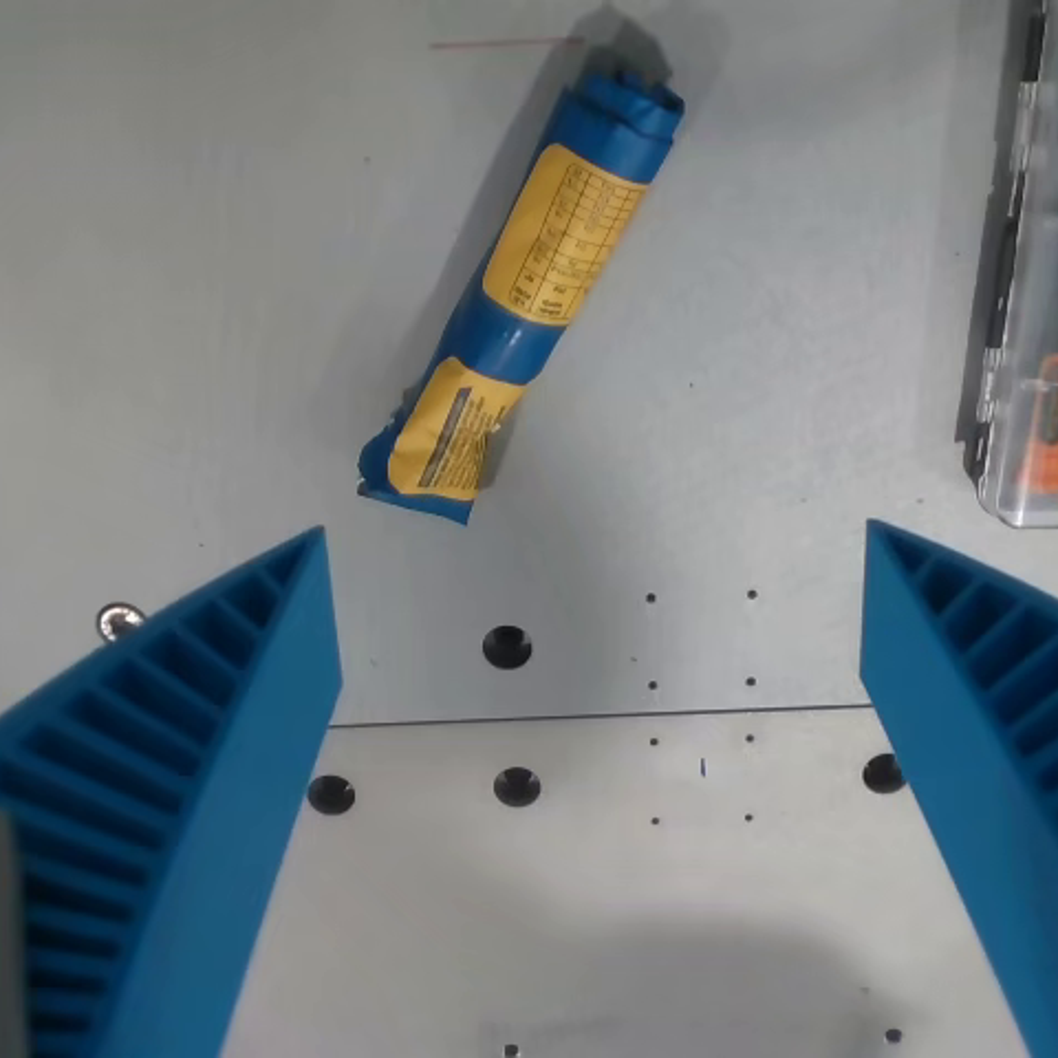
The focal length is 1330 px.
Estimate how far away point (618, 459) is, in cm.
45.5
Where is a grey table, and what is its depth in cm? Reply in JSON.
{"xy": [184, 287], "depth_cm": 42.5}
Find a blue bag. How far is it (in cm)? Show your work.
Position in the image: (534, 283)
Edge pixels: (404, 505), (640, 74)
Apparent span = sqrt((640 - 404)^2 + (505 - 74)^2) = 491 px
Actual span ≈ 15.0 cm
Depth = focal length * actual span / apparent span = 1330 * 15.0 / 491 = 40.6 cm
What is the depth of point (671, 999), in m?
0.56
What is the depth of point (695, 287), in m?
0.43
